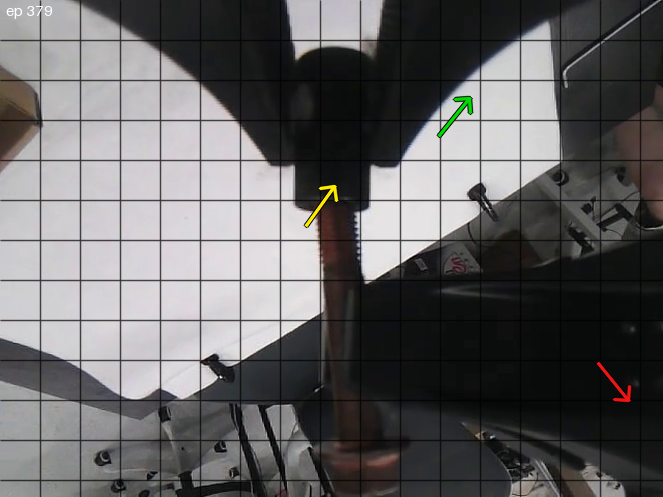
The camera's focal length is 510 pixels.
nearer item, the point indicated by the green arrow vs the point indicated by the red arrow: the point indicated by the red arrow
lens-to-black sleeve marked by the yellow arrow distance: 106 millimeters
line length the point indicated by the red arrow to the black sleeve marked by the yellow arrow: 74 millimeters
